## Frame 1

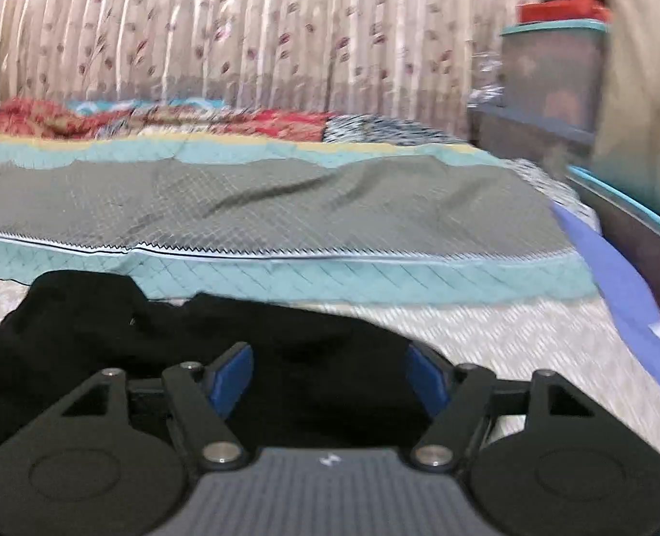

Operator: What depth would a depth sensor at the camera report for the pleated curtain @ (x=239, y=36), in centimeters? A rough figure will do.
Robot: 97
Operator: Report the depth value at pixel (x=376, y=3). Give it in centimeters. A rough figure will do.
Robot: 94
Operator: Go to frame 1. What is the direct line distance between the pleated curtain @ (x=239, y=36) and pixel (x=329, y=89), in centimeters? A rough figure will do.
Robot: 36
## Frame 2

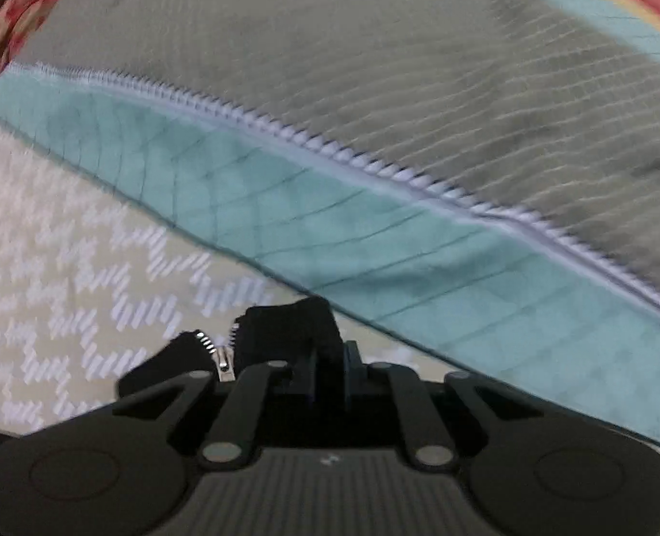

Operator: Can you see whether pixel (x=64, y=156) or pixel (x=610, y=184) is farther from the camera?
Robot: pixel (x=64, y=156)
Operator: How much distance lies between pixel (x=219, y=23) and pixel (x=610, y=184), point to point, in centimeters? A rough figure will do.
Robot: 30
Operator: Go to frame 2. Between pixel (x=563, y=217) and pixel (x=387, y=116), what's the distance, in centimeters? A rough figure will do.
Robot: 11
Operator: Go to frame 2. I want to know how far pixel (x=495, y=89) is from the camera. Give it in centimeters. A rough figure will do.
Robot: 18
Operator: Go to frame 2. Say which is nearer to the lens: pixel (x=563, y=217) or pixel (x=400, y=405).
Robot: pixel (x=400, y=405)
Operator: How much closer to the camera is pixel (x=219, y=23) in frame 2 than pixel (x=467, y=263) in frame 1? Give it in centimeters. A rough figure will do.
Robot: 22
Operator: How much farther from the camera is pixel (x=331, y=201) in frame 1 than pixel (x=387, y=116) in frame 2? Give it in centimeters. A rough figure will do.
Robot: 31
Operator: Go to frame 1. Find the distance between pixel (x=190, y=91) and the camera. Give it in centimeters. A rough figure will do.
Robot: 104
